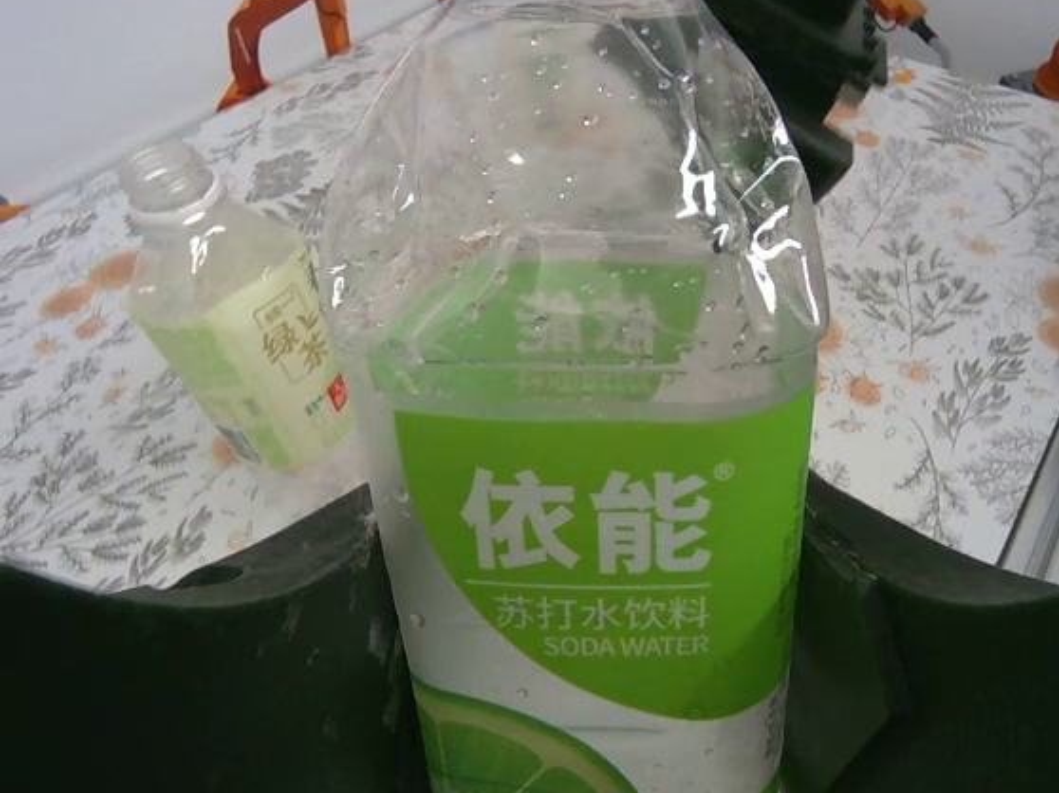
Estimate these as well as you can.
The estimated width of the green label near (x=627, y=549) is 3.9 centimeters.
